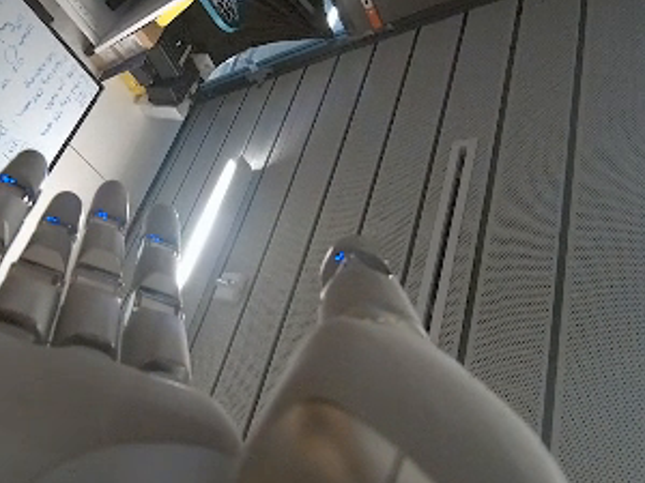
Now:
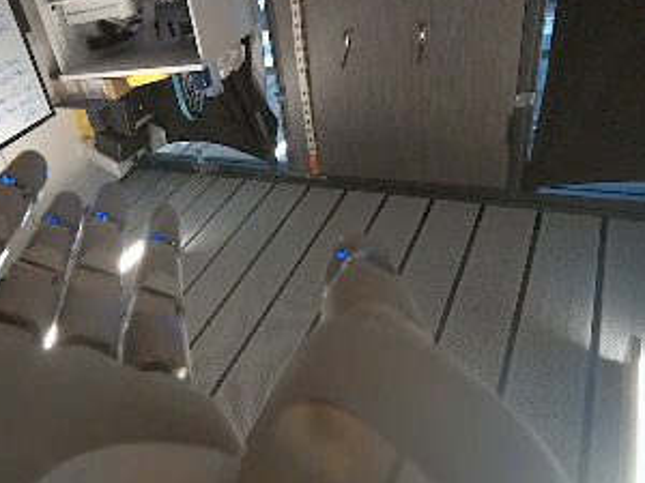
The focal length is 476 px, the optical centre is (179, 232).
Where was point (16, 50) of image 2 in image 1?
[48, 44]
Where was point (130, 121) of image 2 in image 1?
[173, 61]
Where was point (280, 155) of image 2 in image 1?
[334, 24]
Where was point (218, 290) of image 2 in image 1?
[315, 186]
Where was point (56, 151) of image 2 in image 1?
[115, 121]
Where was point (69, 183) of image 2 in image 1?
[139, 146]
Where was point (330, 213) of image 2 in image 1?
[407, 62]
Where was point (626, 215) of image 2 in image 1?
out of view
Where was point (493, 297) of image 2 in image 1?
[629, 67]
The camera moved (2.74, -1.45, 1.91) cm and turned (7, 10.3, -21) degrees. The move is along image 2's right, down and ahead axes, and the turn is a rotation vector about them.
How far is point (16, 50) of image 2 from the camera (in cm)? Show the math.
Same point in image 1: (48, 44)
Lens distortion: small, but non-square pixels can throw off triangulation
Depth by eye ≈ 213.7 cm
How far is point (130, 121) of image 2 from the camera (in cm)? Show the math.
Same point in image 1: (173, 61)
Lens distortion: small, but non-square pixels can throw off triangulation
Depth by eye ≈ 252.9 cm
